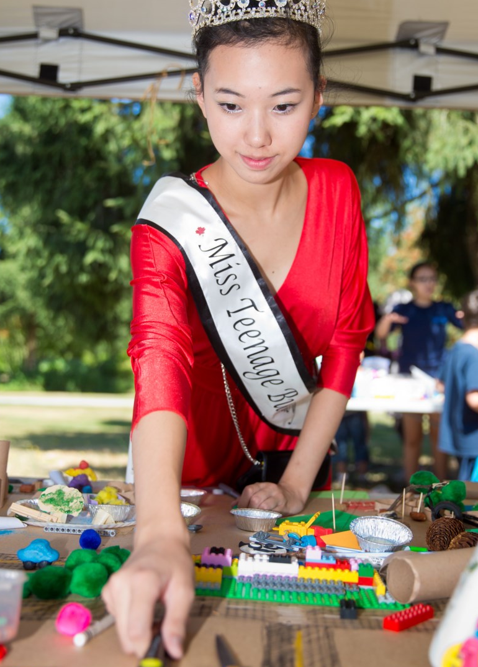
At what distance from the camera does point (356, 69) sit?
3071 mm

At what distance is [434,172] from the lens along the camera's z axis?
708 cm

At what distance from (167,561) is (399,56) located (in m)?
2.83

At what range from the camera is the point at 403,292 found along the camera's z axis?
769cm

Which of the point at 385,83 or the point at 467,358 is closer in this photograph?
the point at 385,83

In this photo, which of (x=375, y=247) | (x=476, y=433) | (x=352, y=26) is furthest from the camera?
(x=375, y=247)

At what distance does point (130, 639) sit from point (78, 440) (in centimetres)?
857

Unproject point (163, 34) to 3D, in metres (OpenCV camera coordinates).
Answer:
(-0.32, -1.26, 3.08)

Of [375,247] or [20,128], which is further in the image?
[375,247]

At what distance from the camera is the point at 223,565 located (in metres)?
1.06

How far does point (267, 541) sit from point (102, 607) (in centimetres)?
35

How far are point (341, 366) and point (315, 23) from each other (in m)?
0.72

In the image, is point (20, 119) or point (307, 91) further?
point (20, 119)

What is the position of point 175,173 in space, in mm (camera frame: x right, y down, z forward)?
(-139, -350, 1603)

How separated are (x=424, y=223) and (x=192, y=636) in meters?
7.51

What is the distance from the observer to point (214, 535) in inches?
51.3

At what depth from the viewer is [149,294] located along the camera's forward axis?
128cm

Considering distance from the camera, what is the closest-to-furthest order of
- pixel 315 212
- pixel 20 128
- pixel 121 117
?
pixel 315 212 → pixel 121 117 → pixel 20 128

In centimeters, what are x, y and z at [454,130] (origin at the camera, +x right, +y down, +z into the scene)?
(186, -175, 631)

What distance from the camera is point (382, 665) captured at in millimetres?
781

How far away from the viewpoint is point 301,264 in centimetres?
163

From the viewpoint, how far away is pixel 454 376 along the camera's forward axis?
4469 millimetres

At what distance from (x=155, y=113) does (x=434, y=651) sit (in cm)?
677
